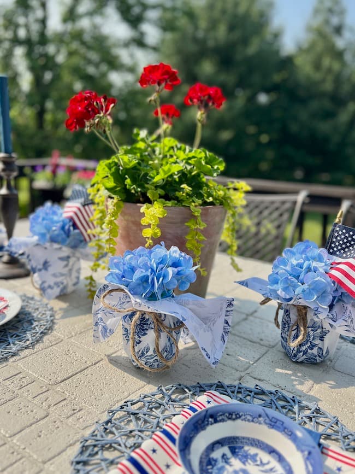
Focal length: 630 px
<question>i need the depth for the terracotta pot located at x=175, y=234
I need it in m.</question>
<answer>The camera is separated from the terracotta pot located at x=175, y=234 by 1.307 m.</answer>
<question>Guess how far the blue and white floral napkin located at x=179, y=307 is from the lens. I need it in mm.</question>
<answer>The blue and white floral napkin located at x=179, y=307 sits 1114 mm from the camera.</answer>
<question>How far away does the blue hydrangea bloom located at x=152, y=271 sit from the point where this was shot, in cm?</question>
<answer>The z-distance from the camera to the blue hydrangea bloom located at x=152, y=271 is 110.1 cm.</answer>
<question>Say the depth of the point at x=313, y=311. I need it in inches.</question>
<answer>The point at x=313, y=311 appears at a camera distance of 45.7 in.</answer>
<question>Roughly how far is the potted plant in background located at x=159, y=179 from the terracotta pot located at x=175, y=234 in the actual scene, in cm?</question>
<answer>The distance separating the potted plant in background located at x=159, y=179 and the terracotta pot located at x=175, y=234 is roughly 11.9 cm.</answer>
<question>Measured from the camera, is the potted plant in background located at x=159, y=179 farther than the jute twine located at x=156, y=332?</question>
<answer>Yes</answer>
